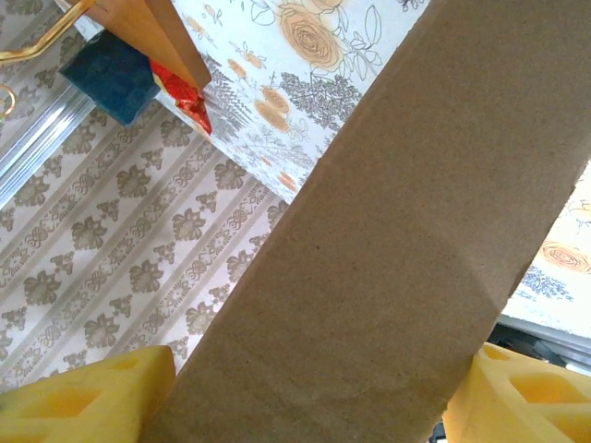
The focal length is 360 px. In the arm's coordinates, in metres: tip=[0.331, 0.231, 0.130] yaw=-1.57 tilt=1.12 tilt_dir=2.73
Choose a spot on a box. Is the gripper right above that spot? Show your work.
Box: pixel (389, 258)
Going straight down, the gripper lands at: (553, 32)
Gap right in the picture ≈ -0.001 m
Gap up in the picture ≈ 0.023 m, ignoring height (the point only appears below the landing spot because of the viewpoint)
Picture right, in the arm's axes = (cos(yaw), sin(yaw)) = (cos(-1.57), sin(-1.57)) = (0.001, -1.000)
Picture up, in the arm's axes = (-sin(yaw), cos(yaw)) = (1.000, 0.001)
Move = gap right * picture right + gap up * picture up = -0.001 * (0.001, -1.000) + 0.023 * (1.000, 0.001) = (0.023, 0.001) m
New position = tip + move = (0.331, 0.231) + (0.023, 0.001) = (0.354, 0.232) m
Distance to move = sqrt(0.023^2 + 0.001^2) = 0.023 m
Lined up (within 0.02 m)? 0.023 >= 0.02, so no
